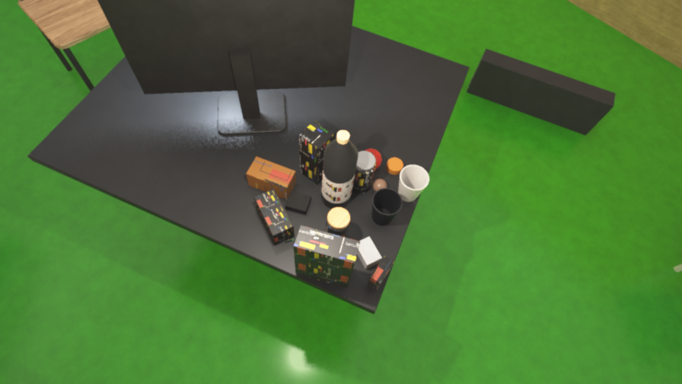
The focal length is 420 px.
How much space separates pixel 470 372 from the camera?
178.5 cm

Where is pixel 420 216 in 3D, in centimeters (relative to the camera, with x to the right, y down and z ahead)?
(40.1, 12.5, 212.1)

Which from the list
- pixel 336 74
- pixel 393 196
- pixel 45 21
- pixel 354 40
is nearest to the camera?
pixel 393 196

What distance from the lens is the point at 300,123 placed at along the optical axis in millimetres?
1395

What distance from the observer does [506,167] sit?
2.302m

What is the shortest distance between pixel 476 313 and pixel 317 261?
1174 millimetres

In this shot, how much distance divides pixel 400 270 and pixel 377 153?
33.94 inches

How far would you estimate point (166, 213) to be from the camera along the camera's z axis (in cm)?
120.8

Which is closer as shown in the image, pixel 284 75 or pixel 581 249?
pixel 284 75

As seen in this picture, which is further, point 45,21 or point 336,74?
point 45,21

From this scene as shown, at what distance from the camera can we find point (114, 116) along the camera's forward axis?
1.357 meters

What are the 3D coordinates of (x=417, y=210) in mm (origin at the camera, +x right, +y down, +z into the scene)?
(388, 95, 2136)

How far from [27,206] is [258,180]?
58.52 inches

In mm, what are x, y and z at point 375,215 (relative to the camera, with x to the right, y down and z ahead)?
(97, 65, 1184)

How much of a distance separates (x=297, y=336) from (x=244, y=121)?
3.156 feet

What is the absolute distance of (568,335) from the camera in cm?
188.7

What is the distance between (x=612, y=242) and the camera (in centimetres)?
212.5

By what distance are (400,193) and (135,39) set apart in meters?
0.831

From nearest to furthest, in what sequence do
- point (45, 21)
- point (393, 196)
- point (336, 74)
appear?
1. point (393, 196)
2. point (336, 74)
3. point (45, 21)

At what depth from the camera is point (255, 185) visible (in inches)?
49.30

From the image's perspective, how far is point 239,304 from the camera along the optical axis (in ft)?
6.083

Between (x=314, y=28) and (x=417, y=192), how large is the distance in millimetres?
531
